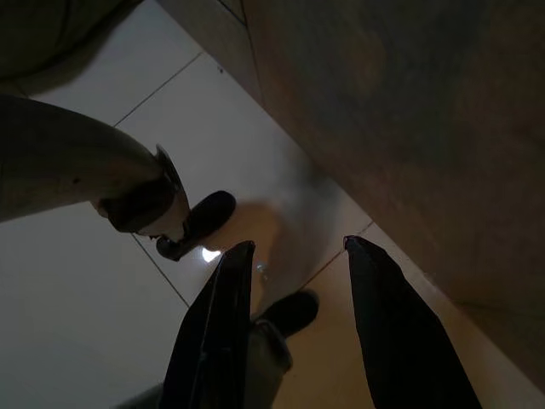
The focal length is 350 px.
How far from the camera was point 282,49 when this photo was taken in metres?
0.42

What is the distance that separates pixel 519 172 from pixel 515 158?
0.53 inches

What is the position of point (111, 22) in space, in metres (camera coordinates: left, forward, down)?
(0.397, 0.866, -0.424)

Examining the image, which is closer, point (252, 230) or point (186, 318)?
point (186, 318)

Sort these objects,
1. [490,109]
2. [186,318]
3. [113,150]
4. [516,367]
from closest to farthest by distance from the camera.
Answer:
[186,318]
[490,109]
[113,150]
[516,367]

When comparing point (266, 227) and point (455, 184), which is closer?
point (455, 184)

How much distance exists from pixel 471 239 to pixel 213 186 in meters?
0.49

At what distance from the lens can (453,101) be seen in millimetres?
247

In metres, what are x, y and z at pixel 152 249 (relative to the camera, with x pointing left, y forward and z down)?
(0.244, 0.707, 0.112)

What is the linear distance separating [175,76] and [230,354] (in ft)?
2.71

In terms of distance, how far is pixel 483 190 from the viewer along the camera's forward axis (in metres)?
0.29

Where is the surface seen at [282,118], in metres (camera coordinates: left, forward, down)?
(-0.019, 0.658, -0.142)

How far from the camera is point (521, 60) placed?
0.18 metres

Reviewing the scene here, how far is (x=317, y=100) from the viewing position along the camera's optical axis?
0.45 metres

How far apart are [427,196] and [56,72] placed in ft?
2.92

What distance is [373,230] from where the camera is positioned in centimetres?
66.3

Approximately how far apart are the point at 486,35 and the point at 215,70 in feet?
2.24

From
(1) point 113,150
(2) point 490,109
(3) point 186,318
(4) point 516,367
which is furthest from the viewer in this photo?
(4) point 516,367

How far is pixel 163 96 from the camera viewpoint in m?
0.80

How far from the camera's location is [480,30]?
0.19 meters

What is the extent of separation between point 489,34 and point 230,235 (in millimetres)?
570

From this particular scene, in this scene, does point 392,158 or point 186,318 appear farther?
point 392,158

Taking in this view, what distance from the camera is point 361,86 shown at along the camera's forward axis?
1.093 ft
